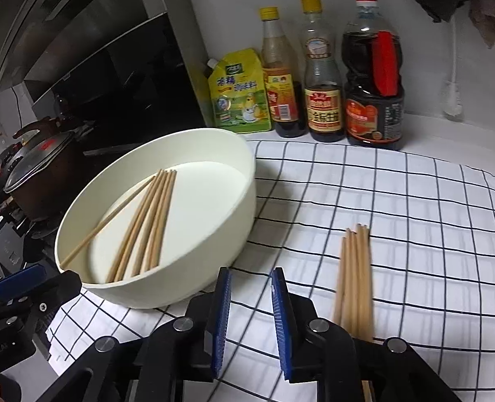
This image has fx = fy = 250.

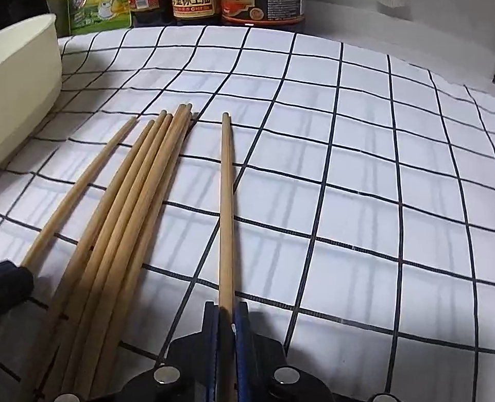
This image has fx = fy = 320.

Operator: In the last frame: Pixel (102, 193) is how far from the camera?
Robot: 17.6 centimeters
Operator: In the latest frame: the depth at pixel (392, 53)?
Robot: 36.2 centimeters
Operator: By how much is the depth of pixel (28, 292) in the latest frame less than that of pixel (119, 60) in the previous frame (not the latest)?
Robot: 34.0 centimeters
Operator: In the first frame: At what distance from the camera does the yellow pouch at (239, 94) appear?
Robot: 49.6 centimeters
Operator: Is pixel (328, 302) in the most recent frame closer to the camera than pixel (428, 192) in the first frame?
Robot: Yes
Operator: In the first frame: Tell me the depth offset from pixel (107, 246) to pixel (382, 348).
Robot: -26.0 centimeters
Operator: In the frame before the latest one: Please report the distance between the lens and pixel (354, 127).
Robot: 37.4 centimeters
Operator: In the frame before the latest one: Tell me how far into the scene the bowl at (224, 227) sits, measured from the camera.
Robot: 22.2 centimeters
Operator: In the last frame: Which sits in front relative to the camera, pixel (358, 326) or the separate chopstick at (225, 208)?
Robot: Pixel (358, 326)
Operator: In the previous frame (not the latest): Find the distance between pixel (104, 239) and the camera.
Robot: 33.6 centimeters
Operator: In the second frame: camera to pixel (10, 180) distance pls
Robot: 19.0 centimeters
